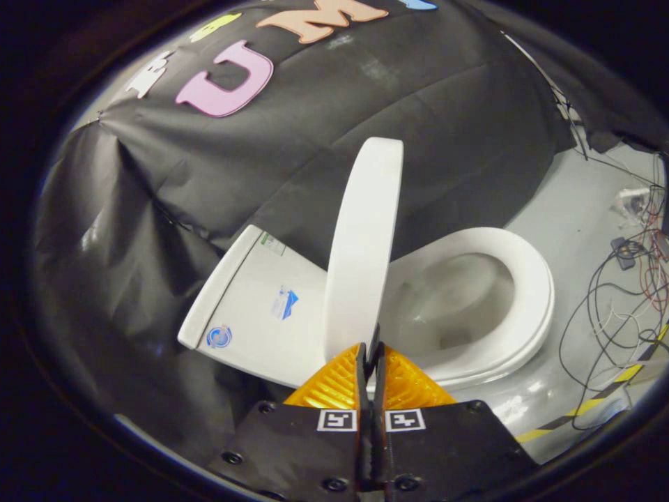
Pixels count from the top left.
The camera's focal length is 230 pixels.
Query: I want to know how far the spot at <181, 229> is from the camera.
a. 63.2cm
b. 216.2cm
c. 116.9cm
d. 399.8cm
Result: a. 63.2cm
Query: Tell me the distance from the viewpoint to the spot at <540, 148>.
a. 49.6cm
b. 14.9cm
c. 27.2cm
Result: a. 49.6cm
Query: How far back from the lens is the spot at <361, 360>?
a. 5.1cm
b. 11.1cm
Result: b. 11.1cm
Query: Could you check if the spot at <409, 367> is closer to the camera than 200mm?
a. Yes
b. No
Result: a. Yes
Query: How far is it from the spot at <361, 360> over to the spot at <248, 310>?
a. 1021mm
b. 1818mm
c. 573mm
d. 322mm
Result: d. 322mm
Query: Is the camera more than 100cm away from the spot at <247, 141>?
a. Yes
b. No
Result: b. No
